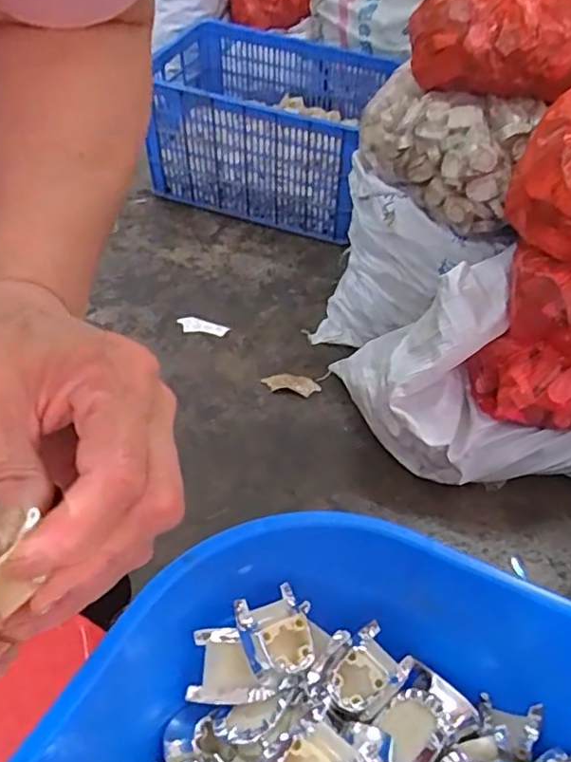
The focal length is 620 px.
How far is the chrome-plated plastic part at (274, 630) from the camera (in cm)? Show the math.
Opposite edges: (282, 585), (307, 667)
Physical size ≈ 4.9 cm
Size in pixels = √((307 - 282)² + (667 - 585)²) = 86 px
Distance = focal length × physical size / size in pixels = 620 × 4.9 / 86 = 35.3 cm
